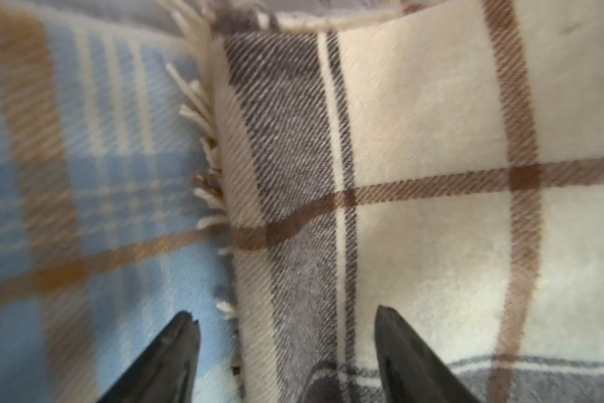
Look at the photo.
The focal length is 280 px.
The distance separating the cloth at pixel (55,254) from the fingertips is 7.5 centimeters.
